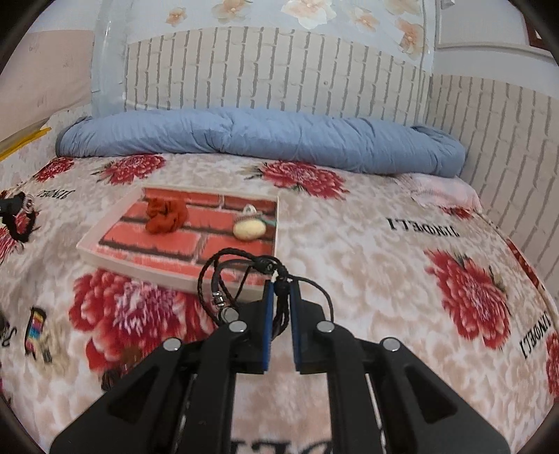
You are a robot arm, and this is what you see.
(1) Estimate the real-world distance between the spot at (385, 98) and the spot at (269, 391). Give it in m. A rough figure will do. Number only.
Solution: 1.34
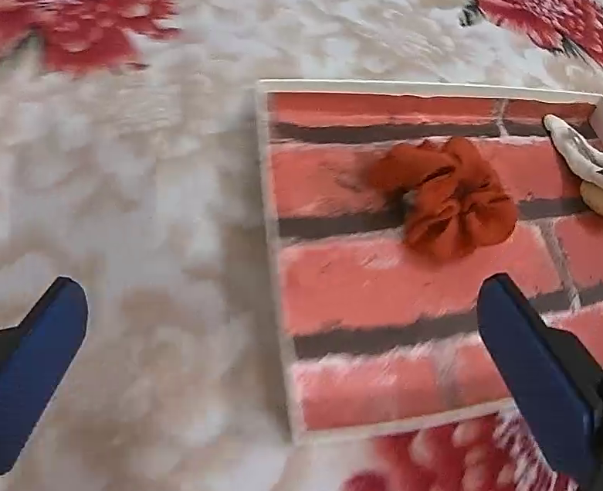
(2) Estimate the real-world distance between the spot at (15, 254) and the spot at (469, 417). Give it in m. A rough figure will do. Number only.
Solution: 0.28
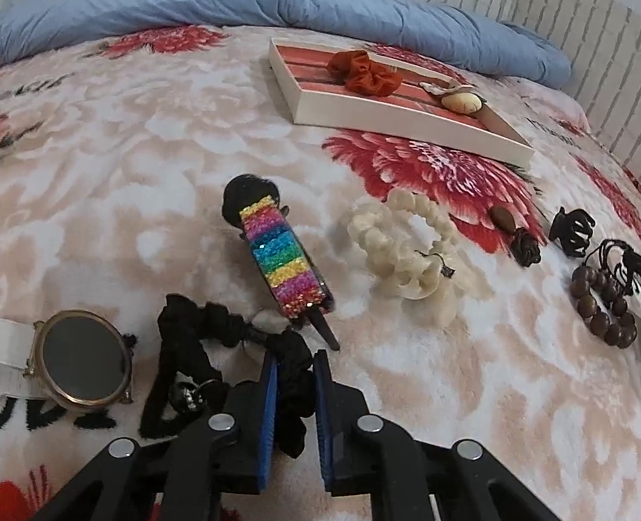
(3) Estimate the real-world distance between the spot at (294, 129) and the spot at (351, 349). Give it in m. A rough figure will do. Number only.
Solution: 0.20
